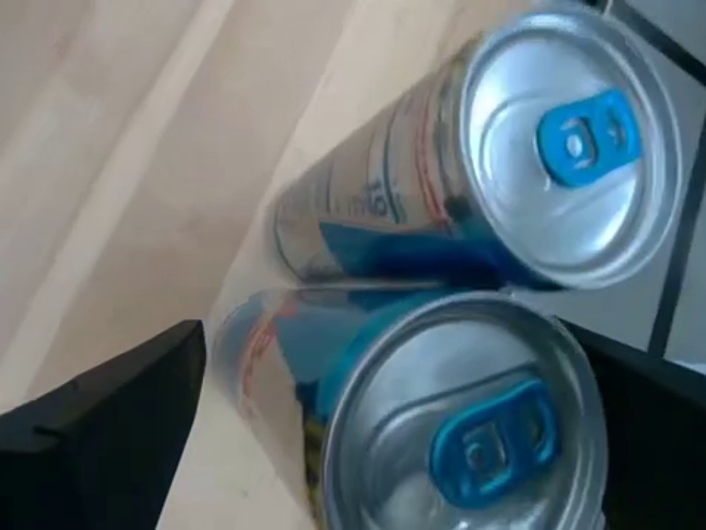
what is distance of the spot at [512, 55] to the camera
9.3 cm
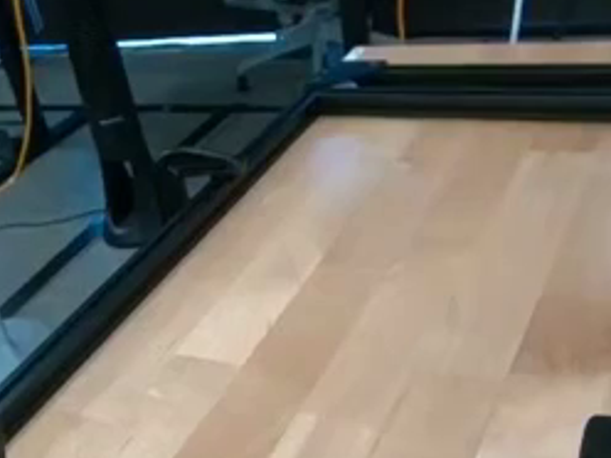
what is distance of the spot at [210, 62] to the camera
401.0 cm
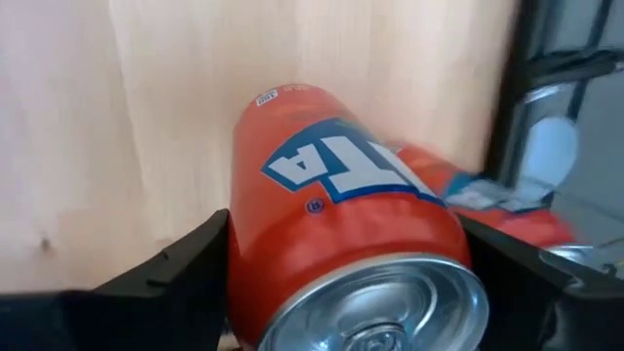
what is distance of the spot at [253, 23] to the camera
18.2 cm
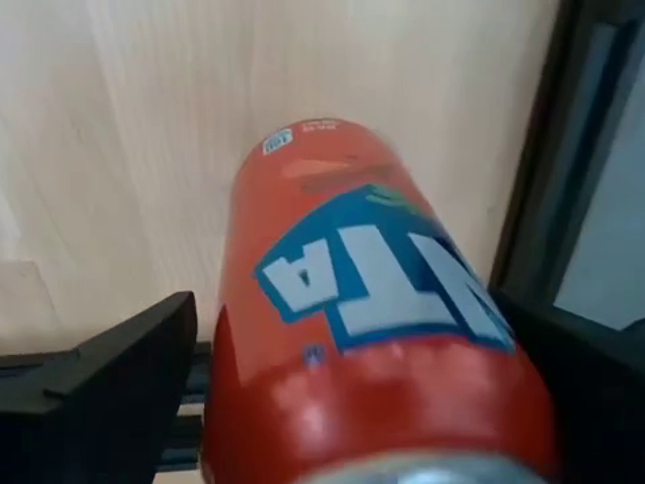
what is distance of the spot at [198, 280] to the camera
20.6 cm
